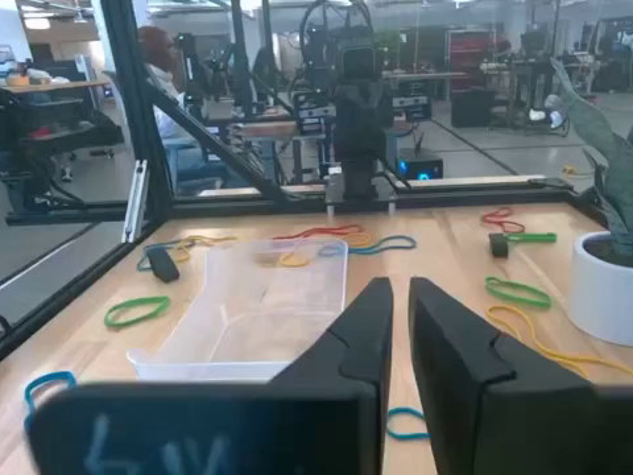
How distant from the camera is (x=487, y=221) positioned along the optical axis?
668 millimetres

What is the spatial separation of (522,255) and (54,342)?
545 millimetres

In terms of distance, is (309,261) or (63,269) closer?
(309,261)

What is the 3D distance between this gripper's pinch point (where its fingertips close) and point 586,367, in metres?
0.321

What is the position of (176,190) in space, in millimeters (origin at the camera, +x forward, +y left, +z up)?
(850, 265, 90)

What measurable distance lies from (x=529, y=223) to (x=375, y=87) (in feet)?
1.042

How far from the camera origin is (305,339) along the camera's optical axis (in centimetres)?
41.2

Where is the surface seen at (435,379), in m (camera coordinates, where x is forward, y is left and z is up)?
(0.082, -0.023, -0.028)

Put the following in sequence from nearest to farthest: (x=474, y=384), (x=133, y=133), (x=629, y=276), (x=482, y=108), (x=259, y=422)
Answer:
(x=259, y=422) → (x=474, y=384) → (x=629, y=276) → (x=133, y=133) → (x=482, y=108)

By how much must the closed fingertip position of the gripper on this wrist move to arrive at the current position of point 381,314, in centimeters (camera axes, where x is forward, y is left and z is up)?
(-2.4, 0.8, 0.3)

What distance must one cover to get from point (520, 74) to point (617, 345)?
11.765 feet

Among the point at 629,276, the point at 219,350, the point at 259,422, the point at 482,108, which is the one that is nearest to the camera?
the point at 259,422

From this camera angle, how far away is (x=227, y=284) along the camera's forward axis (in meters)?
0.535

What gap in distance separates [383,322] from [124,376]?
1.216 feet

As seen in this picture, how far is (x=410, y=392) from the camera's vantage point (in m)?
0.334

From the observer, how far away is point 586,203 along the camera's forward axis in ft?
2.203

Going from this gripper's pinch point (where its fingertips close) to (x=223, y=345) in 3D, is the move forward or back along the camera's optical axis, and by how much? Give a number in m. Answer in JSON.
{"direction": "forward", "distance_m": 0.308}

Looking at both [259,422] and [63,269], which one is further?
[63,269]

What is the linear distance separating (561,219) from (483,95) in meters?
3.136

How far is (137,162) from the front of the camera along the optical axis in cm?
74.4

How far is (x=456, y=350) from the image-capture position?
0.229 ft

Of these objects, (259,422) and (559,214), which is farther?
(559,214)

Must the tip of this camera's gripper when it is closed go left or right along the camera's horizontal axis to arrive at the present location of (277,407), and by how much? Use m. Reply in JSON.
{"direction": "left", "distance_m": 0.024}

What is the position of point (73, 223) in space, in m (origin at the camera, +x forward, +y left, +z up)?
(0.837, 0.447, 0.026)

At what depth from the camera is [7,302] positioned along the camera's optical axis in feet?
1.764

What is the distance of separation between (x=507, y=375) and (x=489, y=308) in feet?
1.339

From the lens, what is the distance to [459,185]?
0.783 m
